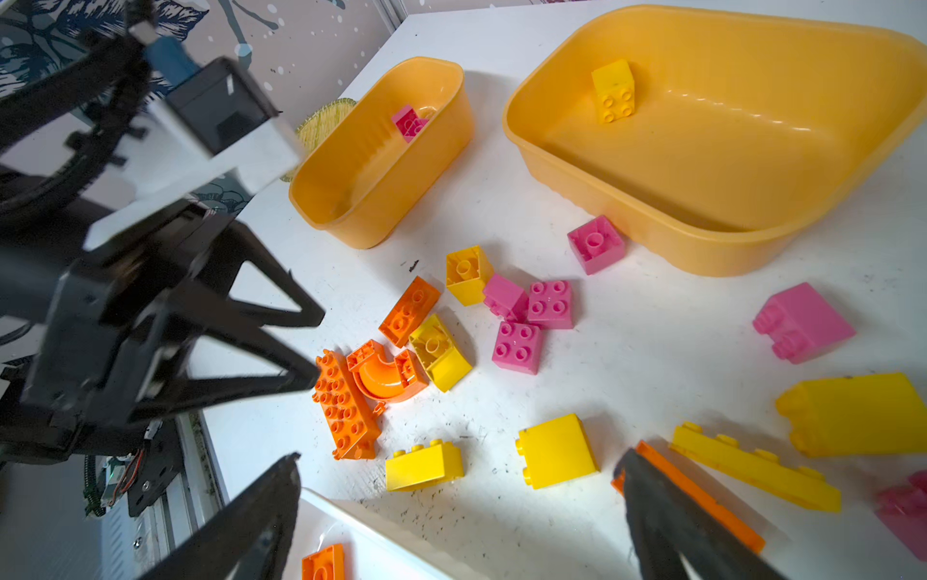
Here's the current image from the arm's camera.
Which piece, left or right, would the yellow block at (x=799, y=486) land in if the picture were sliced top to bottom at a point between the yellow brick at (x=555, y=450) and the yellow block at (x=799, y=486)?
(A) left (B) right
B
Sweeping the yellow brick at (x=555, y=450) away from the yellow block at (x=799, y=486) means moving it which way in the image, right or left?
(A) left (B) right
A
